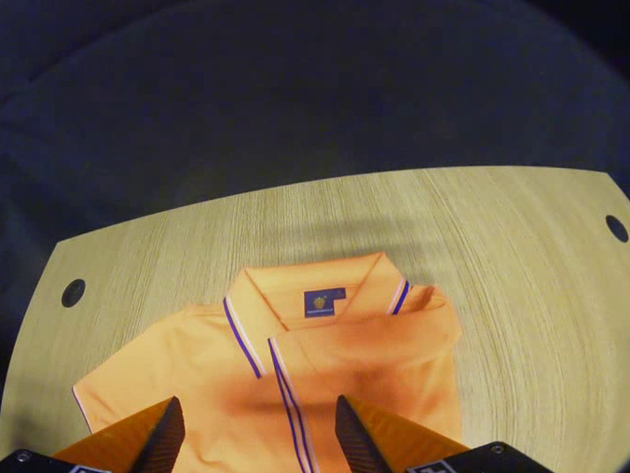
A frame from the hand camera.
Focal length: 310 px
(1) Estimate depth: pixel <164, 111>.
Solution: About 10.7 in
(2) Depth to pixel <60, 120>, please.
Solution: About 9.4 in
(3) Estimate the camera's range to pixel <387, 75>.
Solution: About 10.2 in
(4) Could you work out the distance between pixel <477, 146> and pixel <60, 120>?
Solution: About 20.5 in
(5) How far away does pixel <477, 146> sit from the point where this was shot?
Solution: About 13.4 in
